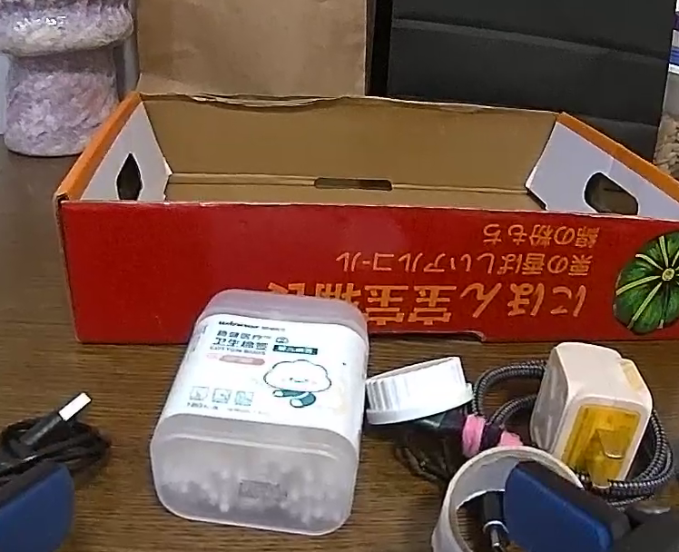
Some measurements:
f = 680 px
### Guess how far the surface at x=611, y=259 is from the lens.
Approximately 31.7 cm

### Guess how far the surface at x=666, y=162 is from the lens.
Approximately 60.7 cm

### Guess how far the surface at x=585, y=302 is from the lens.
Approximately 32.8 cm

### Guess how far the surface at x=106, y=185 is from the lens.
Approximately 33.9 cm

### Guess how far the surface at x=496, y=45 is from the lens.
Approximately 54.2 cm

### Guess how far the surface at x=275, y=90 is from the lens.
Approximately 58.4 cm

